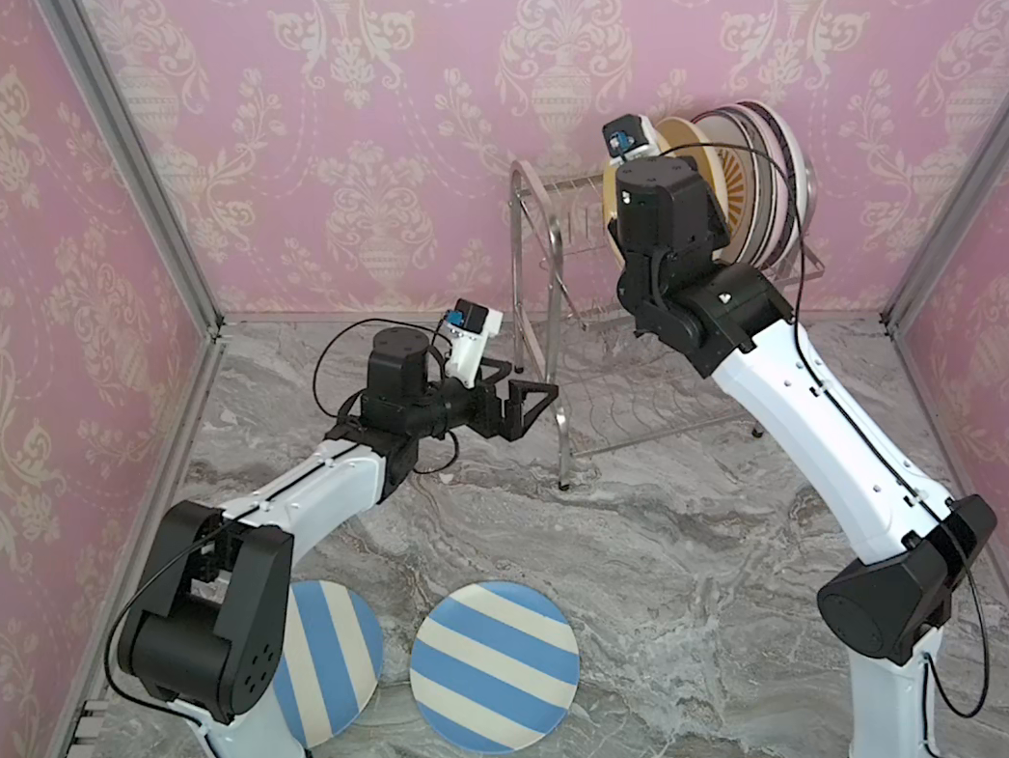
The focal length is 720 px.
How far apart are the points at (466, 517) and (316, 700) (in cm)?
29.3
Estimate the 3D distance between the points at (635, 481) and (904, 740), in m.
0.488
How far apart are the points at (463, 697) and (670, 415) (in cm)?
51.2
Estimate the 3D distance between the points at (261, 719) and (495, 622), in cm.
36.1
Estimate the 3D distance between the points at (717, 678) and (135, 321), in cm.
93.9
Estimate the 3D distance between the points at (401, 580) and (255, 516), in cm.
45.1
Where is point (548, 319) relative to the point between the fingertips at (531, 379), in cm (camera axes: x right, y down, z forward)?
1.9, -7.2, -1.9
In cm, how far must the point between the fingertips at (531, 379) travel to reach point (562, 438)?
11.0
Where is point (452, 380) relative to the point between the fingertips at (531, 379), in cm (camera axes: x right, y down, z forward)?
-9.1, 0.3, -7.3
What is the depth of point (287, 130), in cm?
100.4
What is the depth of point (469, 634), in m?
0.886
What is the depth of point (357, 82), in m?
0.948
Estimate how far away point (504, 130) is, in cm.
100.1
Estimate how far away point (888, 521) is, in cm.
48.8
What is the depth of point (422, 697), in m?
0.837
